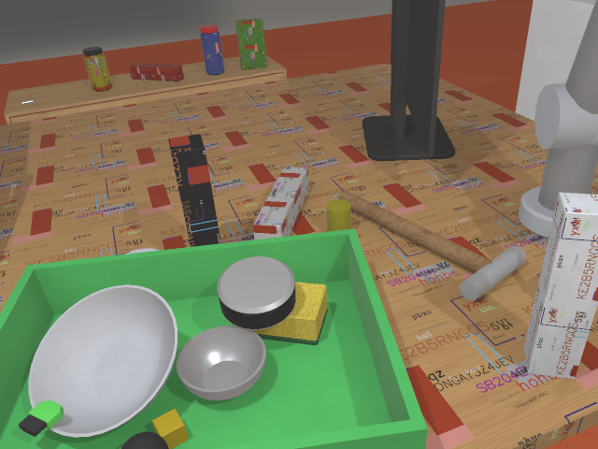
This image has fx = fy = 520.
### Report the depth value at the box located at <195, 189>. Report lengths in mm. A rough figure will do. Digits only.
658

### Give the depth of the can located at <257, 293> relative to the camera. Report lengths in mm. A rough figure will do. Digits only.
562

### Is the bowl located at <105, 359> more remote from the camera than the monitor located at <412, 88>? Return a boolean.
false

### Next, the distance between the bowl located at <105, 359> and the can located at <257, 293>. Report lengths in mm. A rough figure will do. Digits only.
180

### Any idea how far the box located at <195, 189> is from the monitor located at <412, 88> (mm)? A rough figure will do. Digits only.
487

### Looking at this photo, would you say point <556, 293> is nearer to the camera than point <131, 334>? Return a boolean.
true

